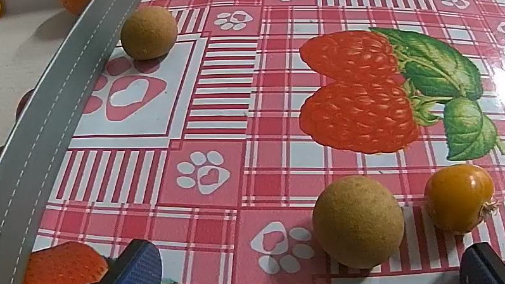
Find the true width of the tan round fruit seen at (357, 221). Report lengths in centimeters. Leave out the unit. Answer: 2.5
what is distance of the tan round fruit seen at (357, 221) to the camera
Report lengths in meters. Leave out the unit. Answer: 0.104
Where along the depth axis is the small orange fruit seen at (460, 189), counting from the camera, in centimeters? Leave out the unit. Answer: 11.3
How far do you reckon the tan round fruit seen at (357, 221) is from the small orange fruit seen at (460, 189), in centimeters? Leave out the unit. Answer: 3.5
